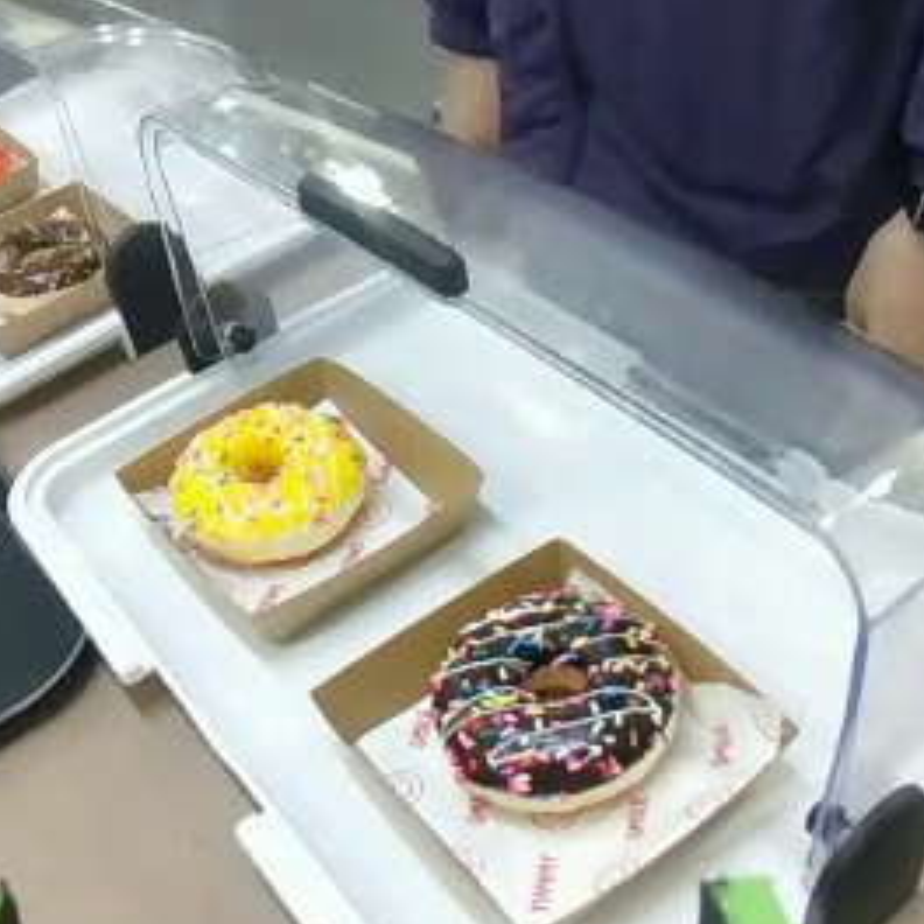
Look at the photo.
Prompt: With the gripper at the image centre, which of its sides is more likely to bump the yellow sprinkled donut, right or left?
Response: left

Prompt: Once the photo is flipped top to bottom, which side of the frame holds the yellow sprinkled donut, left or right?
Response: left

